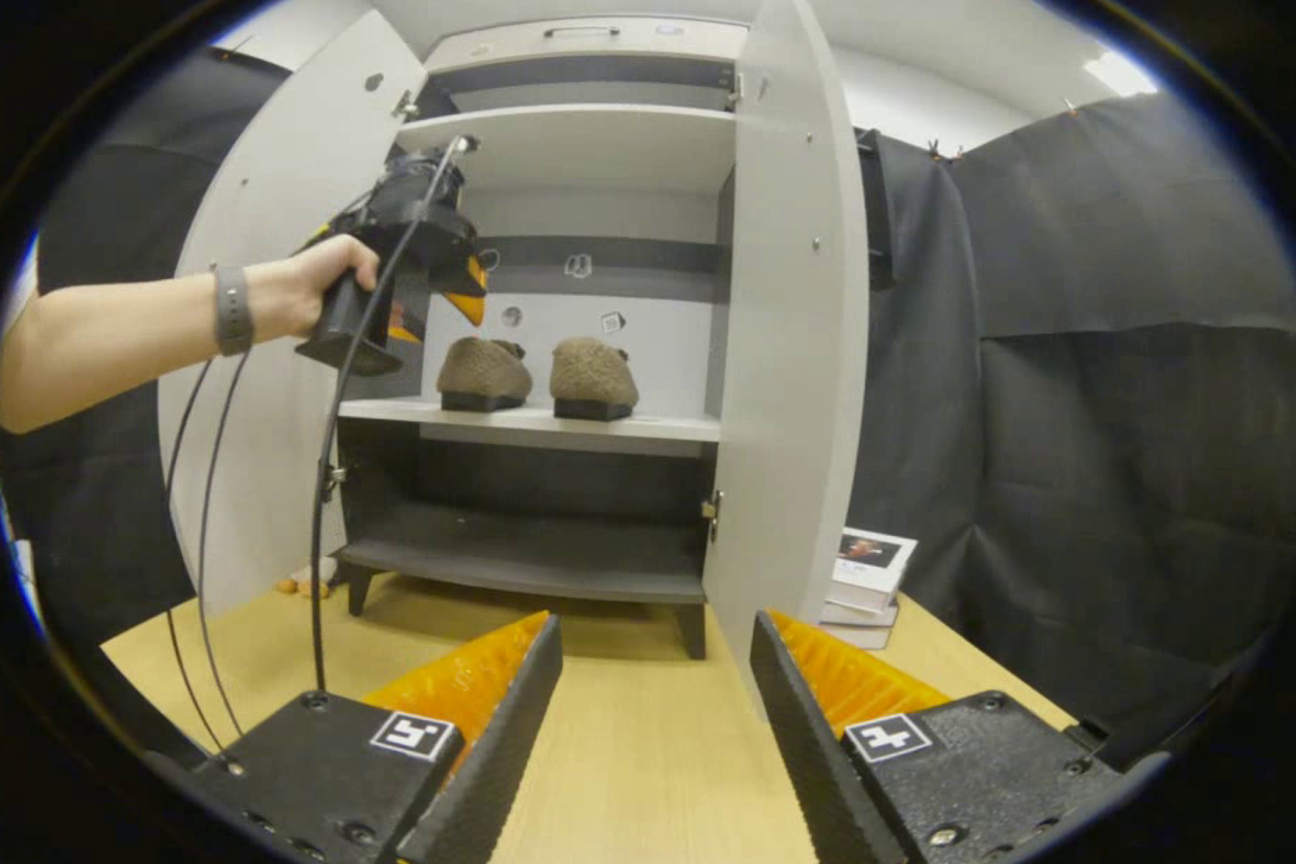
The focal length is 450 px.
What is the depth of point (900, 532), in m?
1.03
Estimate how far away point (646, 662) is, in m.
0.47
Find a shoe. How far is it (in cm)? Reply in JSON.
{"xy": [592, 380], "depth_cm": 40.1}
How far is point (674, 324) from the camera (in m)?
0.70
